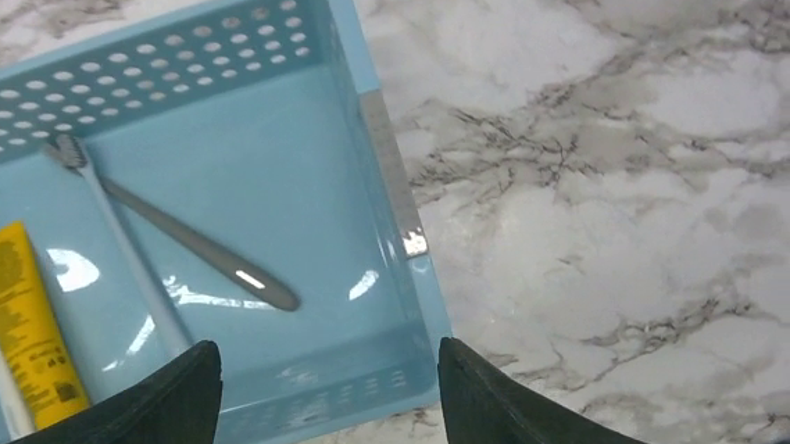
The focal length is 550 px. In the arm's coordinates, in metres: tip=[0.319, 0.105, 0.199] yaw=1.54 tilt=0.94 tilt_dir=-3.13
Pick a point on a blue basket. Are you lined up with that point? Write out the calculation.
Blue basket: pixel (236, 108)
Where the gripper would land if it went straight down: (362, 337)
Offset right in the picture ≈ -0.074 m
Offset up in the picture ≈ 0.141 m
Picture right, in the arm's axes = (cos(yaw), sin(yaw)) = (cos(1.54), sin(1.54)) = (0.031, 1.000)
Picture up, in the arm's axes = (-sin(yaw), cos(yaw)) = (-1.000, 0.031)
Move = offset right · picture right + offset up · picture up = -0.074 · (0.031, 1.000) + 0.141 · (-1.000, 0.031) = (-0.143, -0.070) m
Goal = tip + move = (0.319, 0.105) + (-0.143, -0.070) = (0.176, 0.035) m
Length of the move = √((-0.143)² + (-0.070)²) = 0.159 m
Lined up (within 0.02 m)? 0.159 ≥ 0.02, so no
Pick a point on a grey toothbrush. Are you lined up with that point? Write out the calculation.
Grey toothbrush: pixel (65, 150)
Where the gripper would land if it went straight down: (362, 337)
Offset right in the picture ≈ -0.174 m
Offset up in the picture ≈ 0.114 m
Picture right, in the arm's axes = (cos(yaw), sin(yaw)) = (cos(1.54), sin(1.54)) = (0.031, 1.000)
Picture up, in the arm's axes = (-sin(yaw), cos(yaw)) = (-1.000, 0.031)
Move = offset right · picture right + offset up · picture up = -0.174 · (0.031, 1.000) + 0.114 · (-1.000, 0.031) = (-0.119, -0.170) m
Goal = tip + move = (0.319, 0.105) + (-0.119, -0.170) = (0.200, -0.065) m
Length of the move = √((-0.119)² + (-0.170)²) = 0.208 m
Lined up (within 0.02 m)? 0.208 ≥ 0.02, so no
